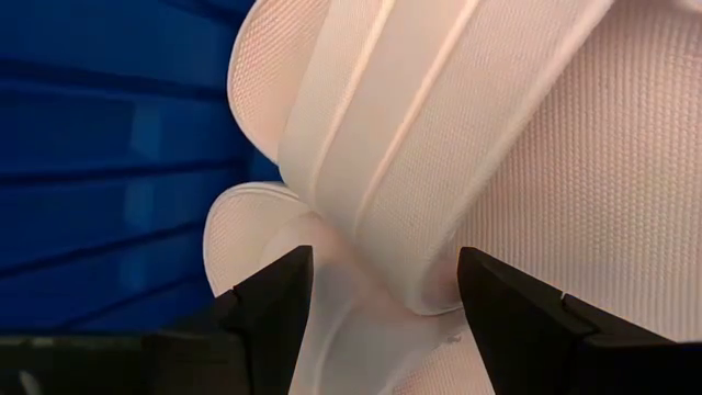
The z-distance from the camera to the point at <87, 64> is 10 cm.
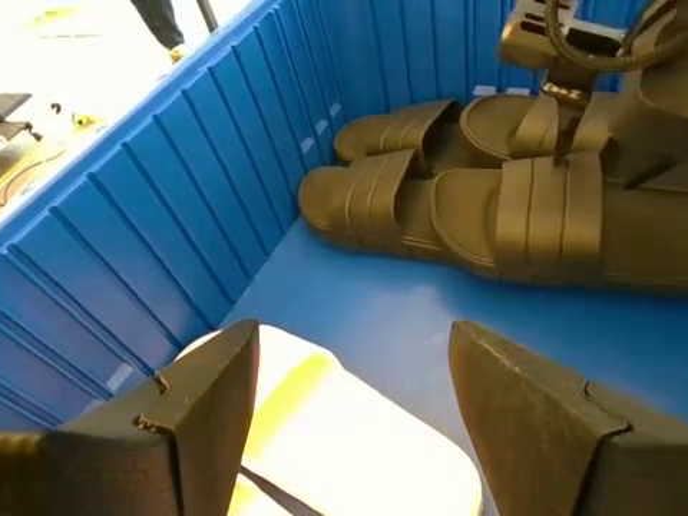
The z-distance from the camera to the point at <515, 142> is 40 cm.
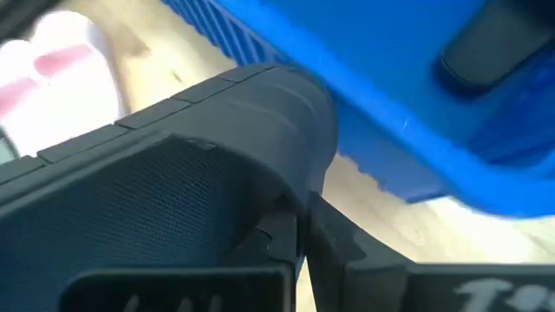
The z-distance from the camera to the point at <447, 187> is 15 cm.
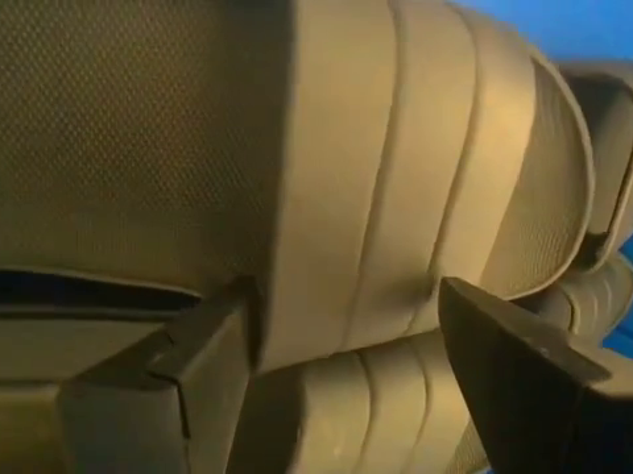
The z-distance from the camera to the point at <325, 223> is 10 cm.
